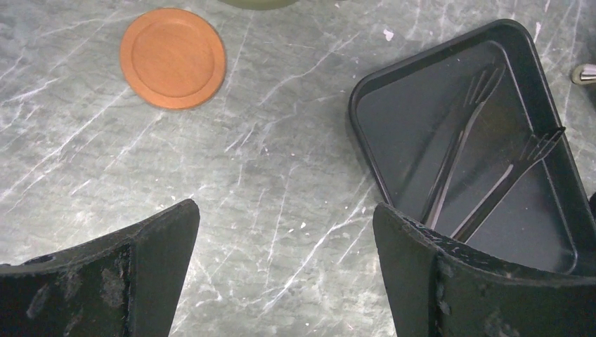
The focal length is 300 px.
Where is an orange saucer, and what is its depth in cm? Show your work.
Location: (172, 53)
Opposite edges: (120, 58), (225, 58)
Size in the image = 225 − 120 = 105 px
Actual size ≈ 8.9 cm
Distance = focal length × actual size / size in the image = 300 × 8.9 / 105 = 25.4 cm
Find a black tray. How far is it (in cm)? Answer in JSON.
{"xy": [537, 232], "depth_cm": 37.4}
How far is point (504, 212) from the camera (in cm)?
36.2
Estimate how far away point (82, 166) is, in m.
0.26
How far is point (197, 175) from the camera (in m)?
0.28
